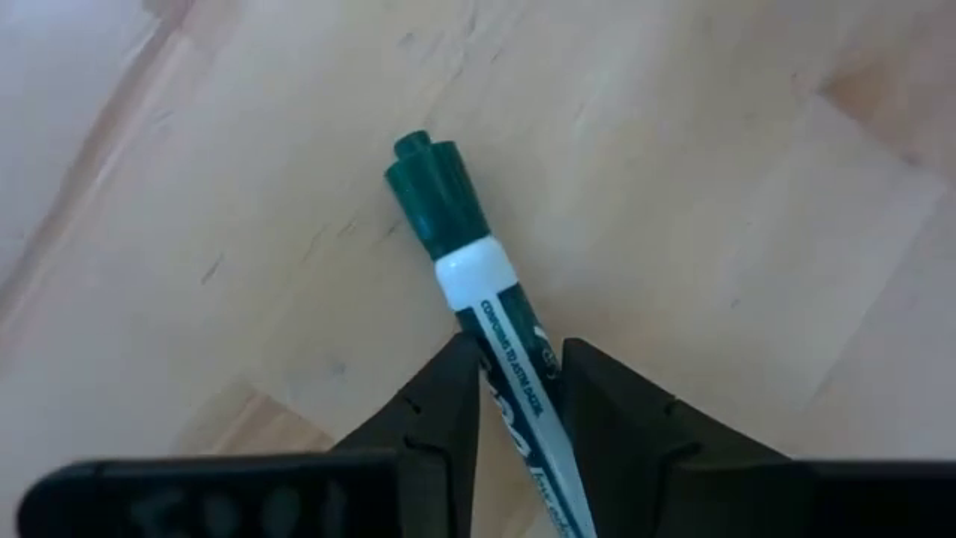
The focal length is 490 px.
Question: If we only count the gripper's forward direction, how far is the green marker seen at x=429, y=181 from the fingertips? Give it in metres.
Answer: 0.011 m

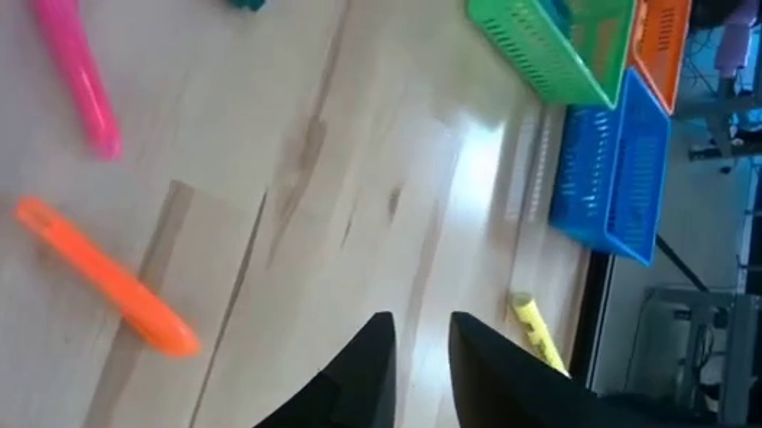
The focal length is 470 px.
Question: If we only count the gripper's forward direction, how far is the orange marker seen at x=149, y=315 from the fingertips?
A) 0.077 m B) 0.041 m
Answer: A)

